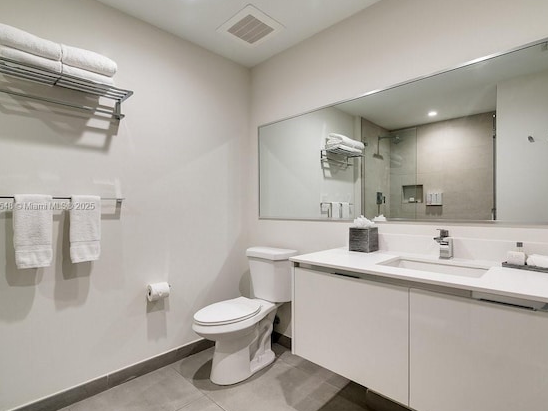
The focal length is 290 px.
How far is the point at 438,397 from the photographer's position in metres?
1.02

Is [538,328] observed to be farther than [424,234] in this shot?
No

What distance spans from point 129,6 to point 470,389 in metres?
2.62

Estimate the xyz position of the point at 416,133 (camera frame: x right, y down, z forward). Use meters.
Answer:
(0.83, -0.42, 1.65)

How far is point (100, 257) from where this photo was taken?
6.06 feet

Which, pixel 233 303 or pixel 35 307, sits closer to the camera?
pixel 35 307

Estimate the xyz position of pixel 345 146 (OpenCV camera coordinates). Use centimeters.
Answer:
(50, -41, 199)

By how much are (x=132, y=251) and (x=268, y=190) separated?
1137 millimetres

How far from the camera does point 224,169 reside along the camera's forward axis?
2490mm

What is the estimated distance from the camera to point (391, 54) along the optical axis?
1.73 metres

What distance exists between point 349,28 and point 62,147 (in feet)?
6.35

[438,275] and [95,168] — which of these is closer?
[438,275]

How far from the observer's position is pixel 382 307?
46.2 inches

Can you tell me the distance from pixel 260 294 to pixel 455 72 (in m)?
1.86

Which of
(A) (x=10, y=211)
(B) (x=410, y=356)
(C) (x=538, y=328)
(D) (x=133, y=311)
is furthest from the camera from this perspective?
(D) (x=133, y=311)

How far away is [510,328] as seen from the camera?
873 millimetres

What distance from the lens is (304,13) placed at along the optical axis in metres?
1.91

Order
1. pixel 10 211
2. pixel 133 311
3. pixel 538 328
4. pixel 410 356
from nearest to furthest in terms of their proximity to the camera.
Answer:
pixel 538 328 → pixel 410 356 → pixel 10 211 → pixel 133 311

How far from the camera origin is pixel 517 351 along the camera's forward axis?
2.82 ft

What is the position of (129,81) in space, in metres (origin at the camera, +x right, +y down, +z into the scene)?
(-0.95, -0.82, 1.97)

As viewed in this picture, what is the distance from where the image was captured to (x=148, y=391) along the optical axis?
1.82 m

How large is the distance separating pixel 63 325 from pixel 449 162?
233 centimetres

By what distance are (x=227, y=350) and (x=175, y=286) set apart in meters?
0.63
